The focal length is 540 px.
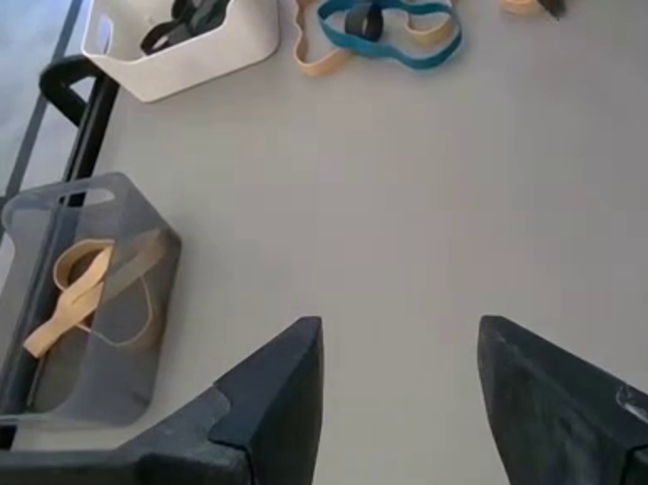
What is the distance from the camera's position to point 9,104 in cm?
242.4

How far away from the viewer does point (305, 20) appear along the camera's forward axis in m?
0.577

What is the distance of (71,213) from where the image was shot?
0.536 m

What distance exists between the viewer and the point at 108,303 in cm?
40.8

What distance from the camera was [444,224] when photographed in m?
0.406

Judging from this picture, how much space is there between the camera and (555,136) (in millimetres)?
406

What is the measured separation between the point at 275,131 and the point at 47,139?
78.26 inches

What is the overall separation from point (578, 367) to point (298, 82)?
0.499 m

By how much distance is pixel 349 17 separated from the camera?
526 millimetres

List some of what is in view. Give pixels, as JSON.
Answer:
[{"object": "tan band", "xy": [86, 285]}]

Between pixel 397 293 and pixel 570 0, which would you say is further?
pixel 570 0

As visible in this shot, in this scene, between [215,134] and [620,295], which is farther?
[215,134]

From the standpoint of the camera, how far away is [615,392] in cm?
7.0

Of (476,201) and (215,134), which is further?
(215,134)

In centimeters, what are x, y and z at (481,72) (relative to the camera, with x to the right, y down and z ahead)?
(13.6, -14.7, 46.2)

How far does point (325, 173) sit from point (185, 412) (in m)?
0.414

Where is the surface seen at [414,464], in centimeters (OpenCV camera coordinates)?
(5.7, 13.9, 33.5)

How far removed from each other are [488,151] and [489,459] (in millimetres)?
229
